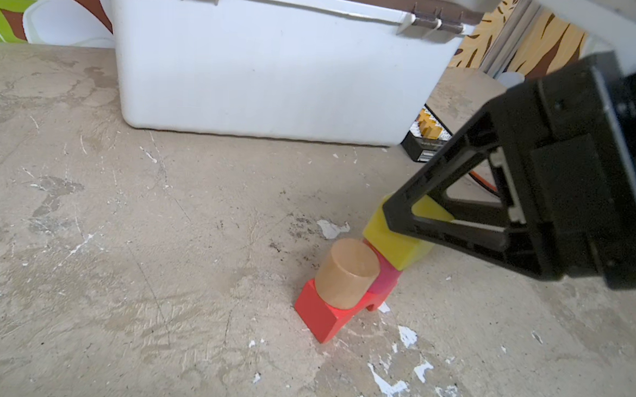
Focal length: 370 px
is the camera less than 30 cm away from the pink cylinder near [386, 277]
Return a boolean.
true

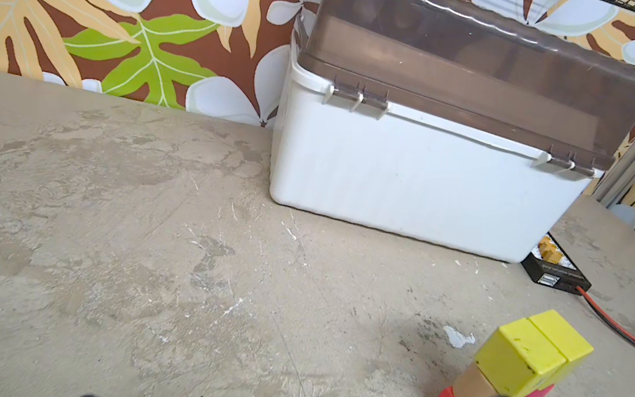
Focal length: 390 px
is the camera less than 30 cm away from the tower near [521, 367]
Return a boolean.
true

